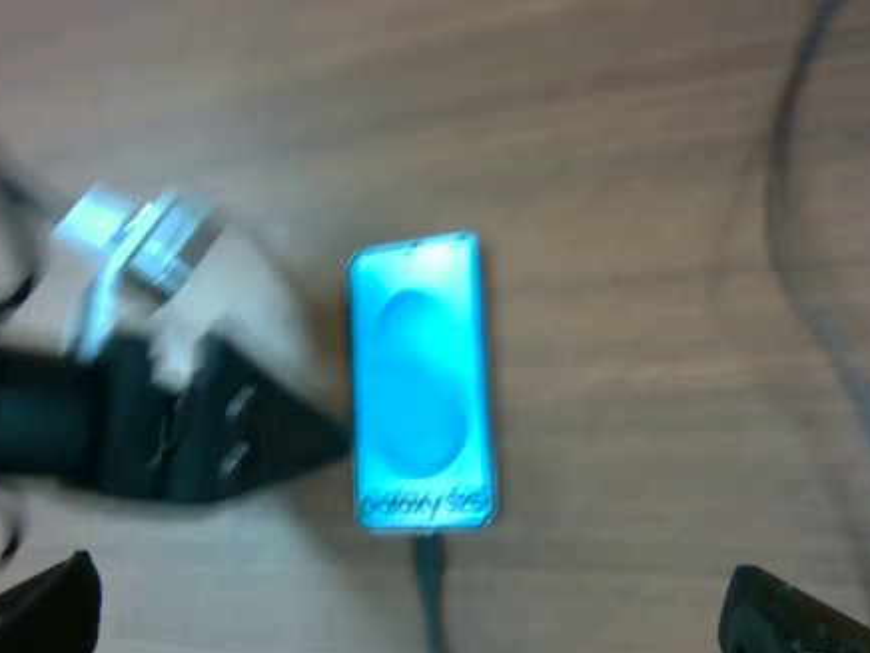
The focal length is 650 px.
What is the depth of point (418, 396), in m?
0.33
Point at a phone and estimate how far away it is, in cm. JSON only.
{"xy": [420, 328], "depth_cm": 33.2}
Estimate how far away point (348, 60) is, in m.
0.38
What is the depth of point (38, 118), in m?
0.46
